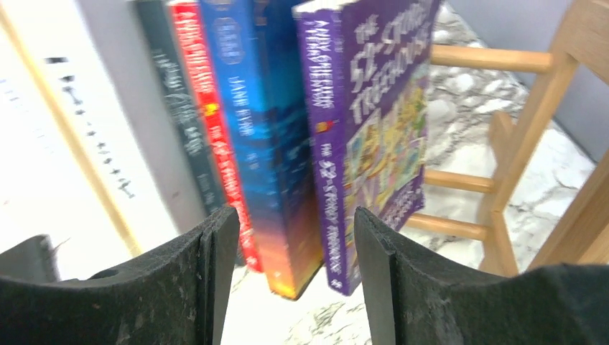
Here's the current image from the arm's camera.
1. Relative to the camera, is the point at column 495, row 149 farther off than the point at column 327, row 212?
Yep
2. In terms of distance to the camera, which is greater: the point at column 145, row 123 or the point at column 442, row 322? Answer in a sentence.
The point at column 145, row 123 is the more distant one.
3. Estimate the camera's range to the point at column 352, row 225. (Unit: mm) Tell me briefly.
200 mm or so.
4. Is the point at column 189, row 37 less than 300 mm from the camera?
Yep
